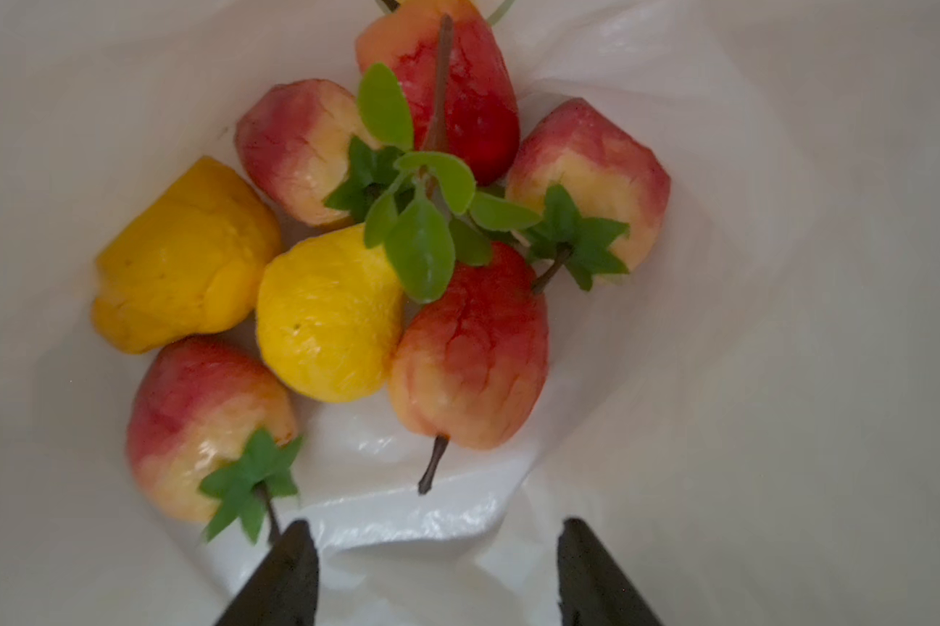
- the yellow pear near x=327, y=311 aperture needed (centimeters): 5
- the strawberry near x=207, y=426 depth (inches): 6
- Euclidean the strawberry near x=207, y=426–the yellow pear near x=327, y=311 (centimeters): 5
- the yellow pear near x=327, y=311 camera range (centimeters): 16
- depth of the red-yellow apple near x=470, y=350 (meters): 0.15
